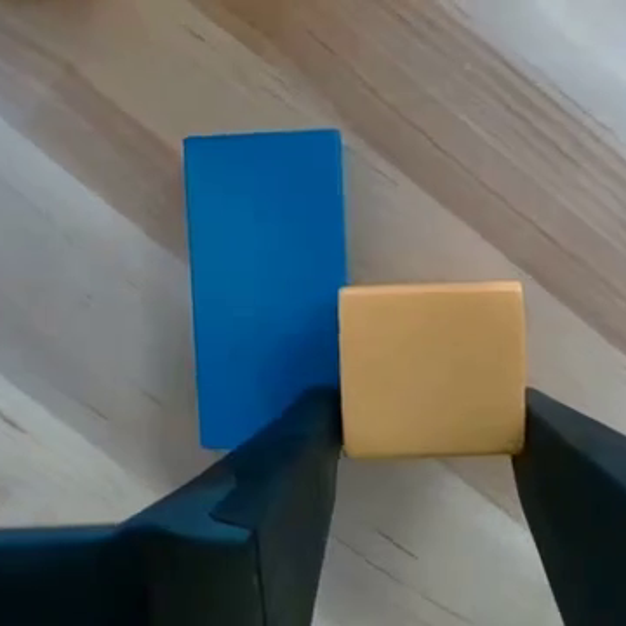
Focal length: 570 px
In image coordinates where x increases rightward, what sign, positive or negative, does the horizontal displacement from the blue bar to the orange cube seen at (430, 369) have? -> Positive.
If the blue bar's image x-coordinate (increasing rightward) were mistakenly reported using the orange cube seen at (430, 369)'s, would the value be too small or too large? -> Too large.
